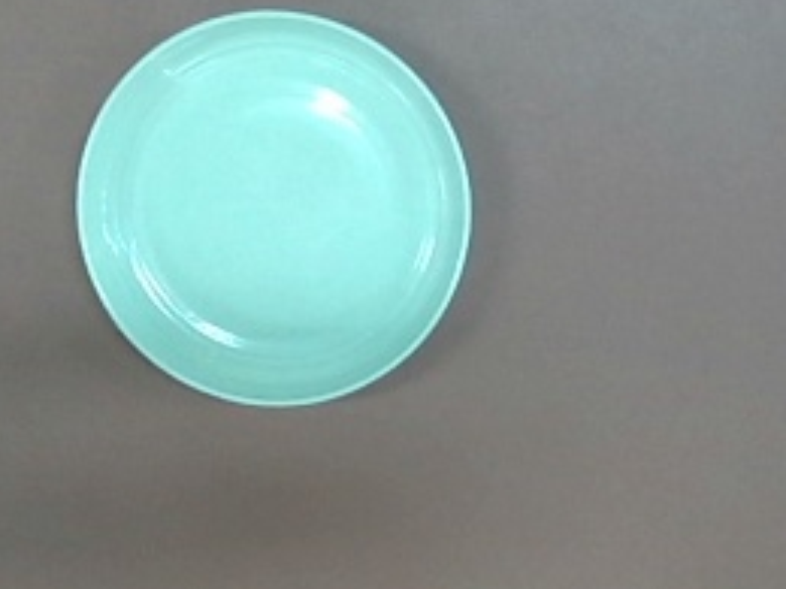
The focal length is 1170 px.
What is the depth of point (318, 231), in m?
0.608
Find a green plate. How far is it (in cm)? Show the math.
Pixel: (273, 209)
Edge pixels: (77, 208), (473, 208)
Apparent size = 473 - 77 = 396 px
Real size ≈ 19.9 cm
Distance = focal length * real size / apparent size = 1170 * 19.9 / 396 = 58.8 cm
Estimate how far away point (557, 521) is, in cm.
63.8
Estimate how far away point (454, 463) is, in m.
0.633
